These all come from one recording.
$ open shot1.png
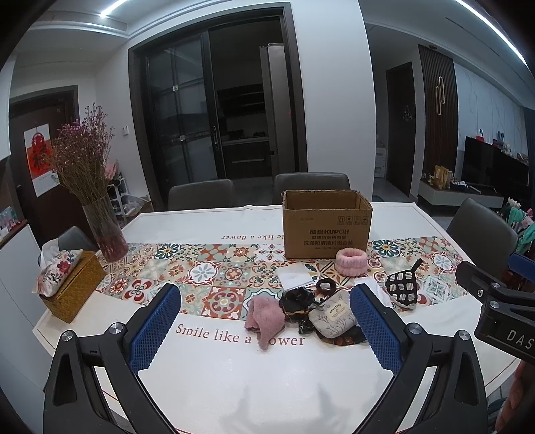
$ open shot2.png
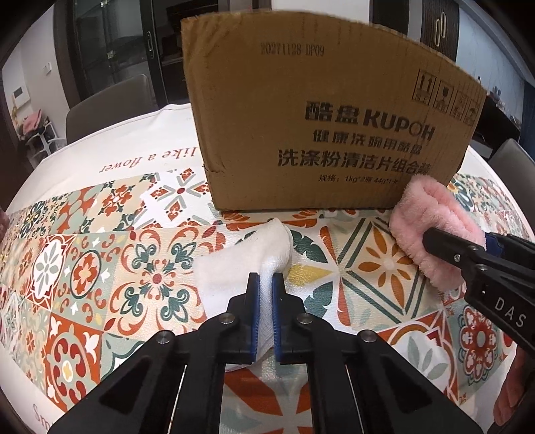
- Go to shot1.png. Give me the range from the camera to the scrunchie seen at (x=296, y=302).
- Looking through the camera, the scrunchie seen at (x=296, y=302) is about 0.389 metres away.
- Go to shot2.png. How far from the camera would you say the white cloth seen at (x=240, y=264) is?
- The z-distance from the camera to the white cloth seen at (x=240, y=264) is 0.132 metres.
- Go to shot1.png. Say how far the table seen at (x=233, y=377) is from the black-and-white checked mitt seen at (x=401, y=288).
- The distance from the table seen at (x=233, y=377) to the black-and-white checked mitt seen at (x=401, y=288) is 0.381 metres.
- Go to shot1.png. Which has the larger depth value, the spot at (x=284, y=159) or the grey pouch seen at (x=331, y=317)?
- Given the spot at (x=284, y=159) and the grey pouch seen at (x=331, y=317), the farther one from the lens is the spot at (x=284, y=159).
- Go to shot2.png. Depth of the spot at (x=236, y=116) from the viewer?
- The spot at (x=236, y=116) has a depth from the camera of 0.103 metres.
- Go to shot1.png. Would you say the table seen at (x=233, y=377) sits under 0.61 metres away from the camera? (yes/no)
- Yes
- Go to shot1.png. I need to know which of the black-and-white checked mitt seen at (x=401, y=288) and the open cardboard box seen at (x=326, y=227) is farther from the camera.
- Between the black-and-white checked mitt seen at (x=401, y=288) and the open cardboard box seen at (x=326, y=227), the object deeper in the scene is the open cardboard box.
